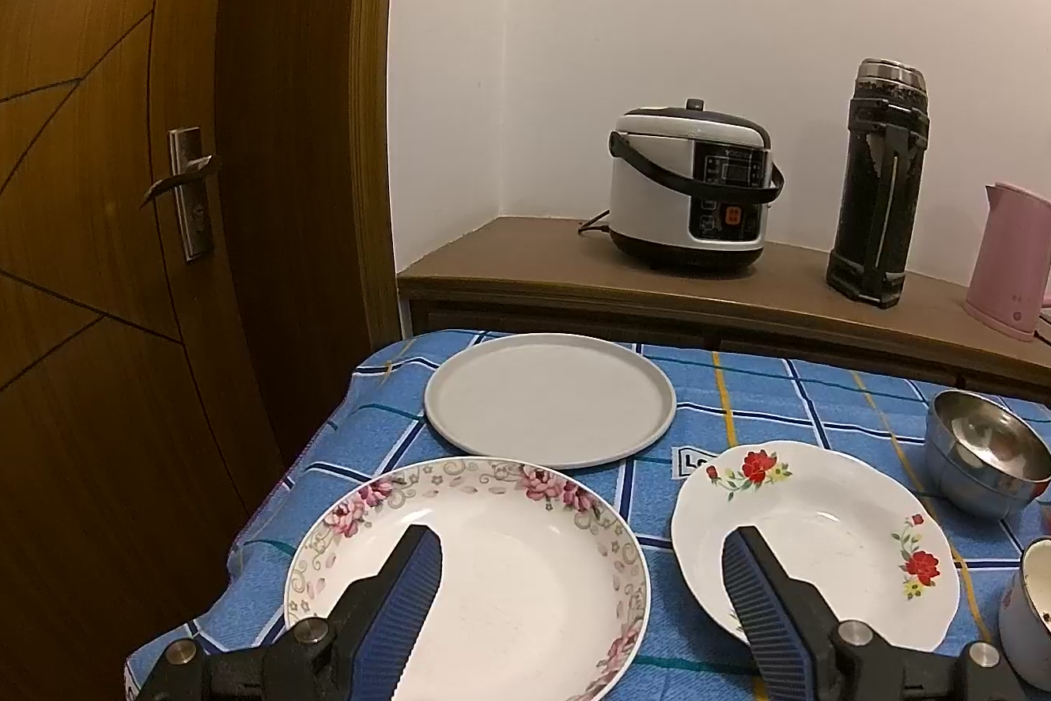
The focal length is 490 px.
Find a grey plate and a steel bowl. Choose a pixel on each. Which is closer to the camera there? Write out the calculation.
Grey plate: at (554, 400), depth ~ 39.1 cm
Steel bowl: at (980, 433), depth ~ 31.0 cm
Comparison: 31.0 < 39.1
Closer to the camera: steel bowl
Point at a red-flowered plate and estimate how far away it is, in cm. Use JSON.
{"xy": [844, 529], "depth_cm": 26.8}
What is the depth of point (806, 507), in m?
0.283
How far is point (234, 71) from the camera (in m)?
0.337
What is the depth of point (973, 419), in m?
0.314
